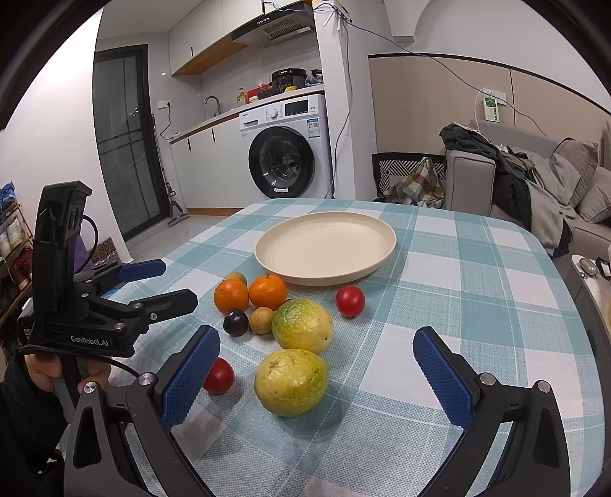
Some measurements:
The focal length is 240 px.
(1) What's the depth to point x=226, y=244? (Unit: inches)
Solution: About 14.5 in.
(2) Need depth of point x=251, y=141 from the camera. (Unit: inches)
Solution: About 49.1 in.
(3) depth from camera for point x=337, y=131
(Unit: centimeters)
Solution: About 108.1 cm.
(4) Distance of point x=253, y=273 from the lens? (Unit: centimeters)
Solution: About 28.7 cm.
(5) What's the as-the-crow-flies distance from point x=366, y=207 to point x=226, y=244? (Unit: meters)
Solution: About 0.281 m.
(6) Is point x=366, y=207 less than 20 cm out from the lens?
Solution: No.
